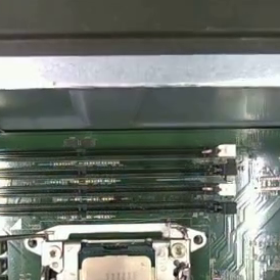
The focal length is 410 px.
### What's the spatial distance between pixel column 77, row 200 and pixel column 50, row 32 in millimetres?
156 mm

### How far is pixel column 8, row 14 from pixel column 256, row 156 in millimetres?
Roughly 187 mm in a straight line.

### Which object has the greater depth, pixel column 8, row 14 or pixel column 65, row 233?
Farther: pixel column 65, row 233

### Which is farther out, pixel column 77, row 200 or pixel column 50, row 32?
Pixel column 77, row 200 is the more distant one.

### If I'm looking through this camera, how far away is pixel column 168, row 191 in millimetres?
About 231 mm.

### Determine the distance from pixel column 122, row 200 to pixel column 168, row 191. Report lengths in millimetres.
27 mm or so.

